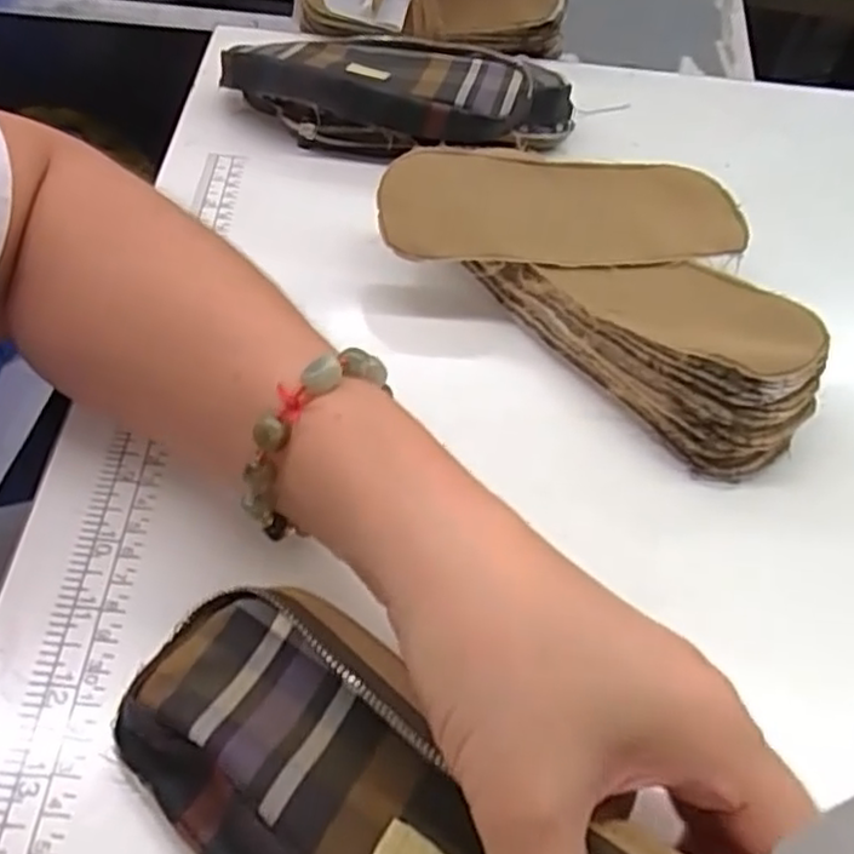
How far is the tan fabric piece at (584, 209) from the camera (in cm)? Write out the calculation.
Endpoints: (376, 205), (747, 223)
True size ≈ 18.9 cm
Size in pixels = √((747 - 376)² + (223 - 205)²) = 371 px
Focal length ≈ 790 px
Depth = focal length × true size / size in pixels = 790 × 18.9 / 371 = 40.2 cm
